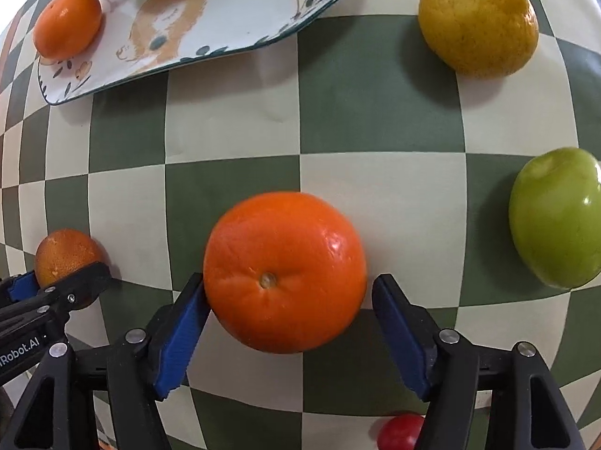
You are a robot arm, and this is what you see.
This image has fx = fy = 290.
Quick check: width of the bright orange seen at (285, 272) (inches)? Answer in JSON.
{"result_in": 2.3}

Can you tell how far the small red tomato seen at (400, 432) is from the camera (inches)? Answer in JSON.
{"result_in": 4.3}

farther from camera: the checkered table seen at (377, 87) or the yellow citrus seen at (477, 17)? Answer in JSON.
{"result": "checkered table"}

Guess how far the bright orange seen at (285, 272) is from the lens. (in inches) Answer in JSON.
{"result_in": 3.5}

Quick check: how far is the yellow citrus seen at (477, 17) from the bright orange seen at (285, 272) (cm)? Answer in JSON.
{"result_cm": 11.3}

